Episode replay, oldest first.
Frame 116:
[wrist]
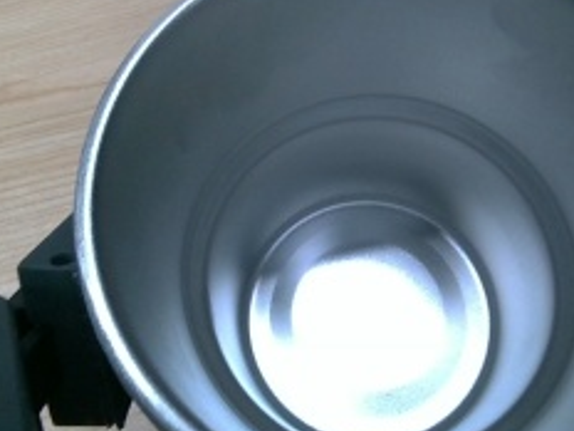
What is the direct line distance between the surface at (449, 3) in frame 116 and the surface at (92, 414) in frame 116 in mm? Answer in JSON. {"answer_mm": 81}
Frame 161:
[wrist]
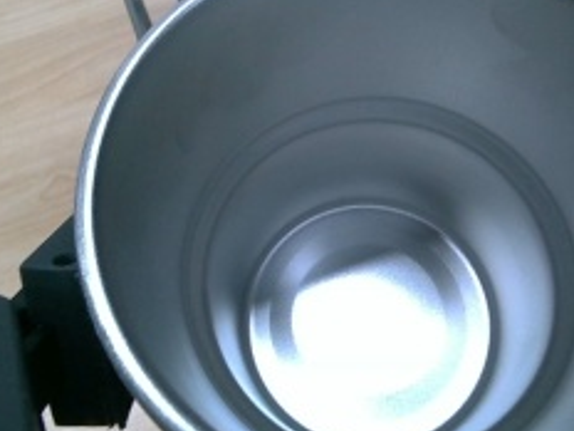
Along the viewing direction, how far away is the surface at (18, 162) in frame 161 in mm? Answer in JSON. {"answer_mm": 276}
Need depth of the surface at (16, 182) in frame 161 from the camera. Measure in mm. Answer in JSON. {"answer_mm": 271}
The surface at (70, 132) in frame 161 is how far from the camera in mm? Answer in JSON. {"answer_mm": 281}
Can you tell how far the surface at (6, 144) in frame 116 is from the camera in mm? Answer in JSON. {"answer_mm": 177}
